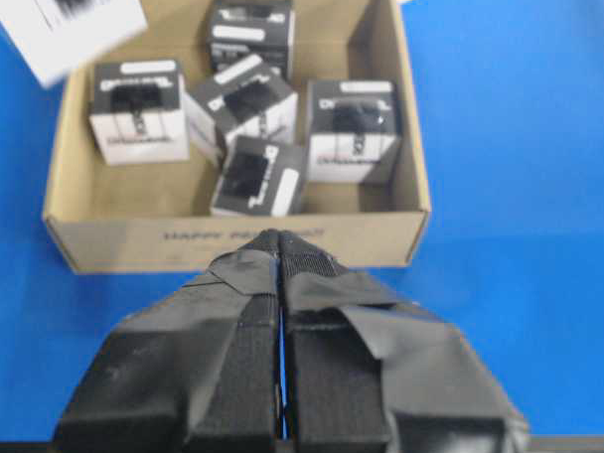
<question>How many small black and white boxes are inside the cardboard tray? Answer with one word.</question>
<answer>Five</answer>
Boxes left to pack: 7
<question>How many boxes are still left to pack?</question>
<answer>There are 7 boxes left to pack.</answer>
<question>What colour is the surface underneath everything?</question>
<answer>Bright blue</answer>
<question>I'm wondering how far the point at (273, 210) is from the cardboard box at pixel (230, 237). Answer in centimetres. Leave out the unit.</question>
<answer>3</answer>
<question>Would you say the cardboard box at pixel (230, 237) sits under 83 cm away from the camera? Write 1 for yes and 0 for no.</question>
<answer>1</answer>
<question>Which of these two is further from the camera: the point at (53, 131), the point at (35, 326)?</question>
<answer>point at (53, 131)</answer>
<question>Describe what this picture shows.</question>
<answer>A dark two-fingered gripper points towards an open cardboard tray holding small black and white boxes on a blue surface.</answer>
